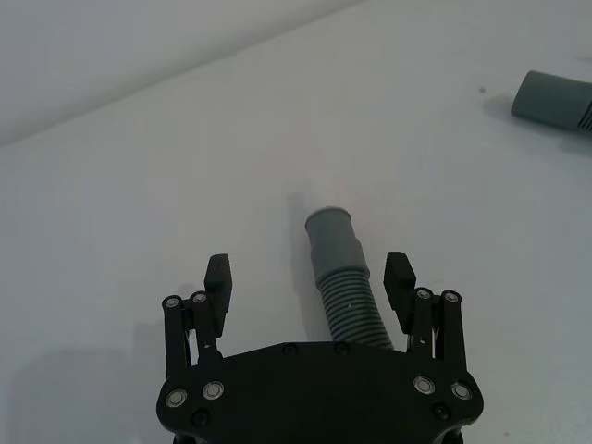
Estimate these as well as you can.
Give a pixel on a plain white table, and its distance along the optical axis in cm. (x=140, y=184), 28 centimeters
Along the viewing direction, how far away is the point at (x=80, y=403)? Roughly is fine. 19 centimeters
